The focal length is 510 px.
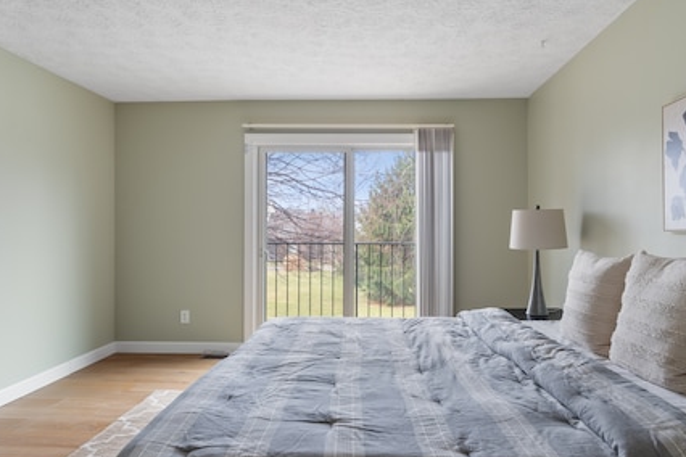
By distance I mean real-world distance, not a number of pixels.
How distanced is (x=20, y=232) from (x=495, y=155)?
155 inches

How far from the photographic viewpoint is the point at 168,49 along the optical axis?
11.5 ft

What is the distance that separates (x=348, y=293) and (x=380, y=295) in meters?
0.31

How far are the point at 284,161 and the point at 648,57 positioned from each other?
10.2ft

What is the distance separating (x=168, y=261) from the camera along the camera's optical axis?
4925 mm

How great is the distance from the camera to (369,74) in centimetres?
401

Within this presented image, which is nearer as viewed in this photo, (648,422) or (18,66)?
(648,422)

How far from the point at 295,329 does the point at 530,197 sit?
9.28ft

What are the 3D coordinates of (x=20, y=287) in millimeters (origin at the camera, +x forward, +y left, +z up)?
(3742, 2329, -425)

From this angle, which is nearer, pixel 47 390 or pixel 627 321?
pixel 627 321

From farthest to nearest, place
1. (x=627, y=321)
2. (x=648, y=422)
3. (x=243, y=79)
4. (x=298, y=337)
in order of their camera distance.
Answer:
1. (x=243, y=79)
2. (x=298, y=337)
3. (x=627, y=321)
4. (x=648, y=422)

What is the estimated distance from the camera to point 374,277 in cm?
486

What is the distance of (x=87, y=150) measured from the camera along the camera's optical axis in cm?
455

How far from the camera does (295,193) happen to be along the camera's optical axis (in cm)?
488

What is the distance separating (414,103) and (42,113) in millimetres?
3096

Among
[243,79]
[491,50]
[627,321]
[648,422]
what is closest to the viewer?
[648,422]

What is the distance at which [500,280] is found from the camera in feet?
15.5

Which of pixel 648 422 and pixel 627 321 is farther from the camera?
pixel 627 321

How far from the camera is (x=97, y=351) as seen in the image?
4683 mm

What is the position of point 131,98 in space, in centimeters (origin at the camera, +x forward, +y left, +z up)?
(482, 198, 121)

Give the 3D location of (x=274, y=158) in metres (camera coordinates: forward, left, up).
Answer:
(4.89, 0.65, 0.67)

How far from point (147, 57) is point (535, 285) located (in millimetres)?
3147

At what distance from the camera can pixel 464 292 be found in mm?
4733
